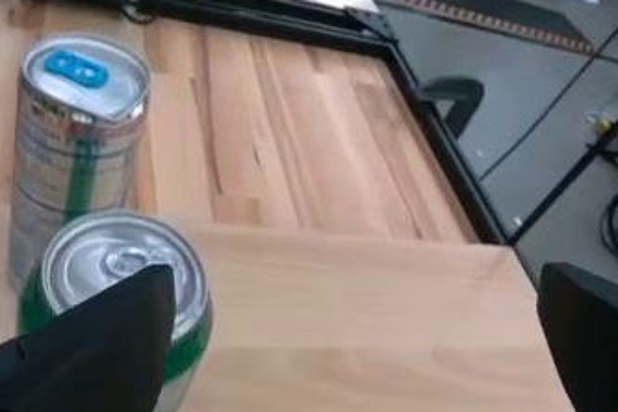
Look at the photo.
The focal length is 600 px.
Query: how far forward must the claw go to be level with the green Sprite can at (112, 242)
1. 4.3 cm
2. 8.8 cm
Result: 2. 8.8 cm
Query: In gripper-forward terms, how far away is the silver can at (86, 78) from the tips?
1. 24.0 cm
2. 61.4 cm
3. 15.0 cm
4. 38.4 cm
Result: 3. 15.0 cm
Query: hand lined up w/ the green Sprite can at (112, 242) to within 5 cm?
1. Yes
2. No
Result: 2. No
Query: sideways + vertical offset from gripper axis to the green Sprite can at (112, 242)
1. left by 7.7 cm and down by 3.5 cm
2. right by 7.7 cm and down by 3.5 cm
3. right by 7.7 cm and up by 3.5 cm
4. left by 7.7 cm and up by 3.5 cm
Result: 1. left by 7.7 cm and down by 3.5 cm
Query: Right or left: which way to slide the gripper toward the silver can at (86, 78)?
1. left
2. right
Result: 1. left
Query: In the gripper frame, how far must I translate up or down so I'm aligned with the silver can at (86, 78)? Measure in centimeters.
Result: up by 0.9 cm
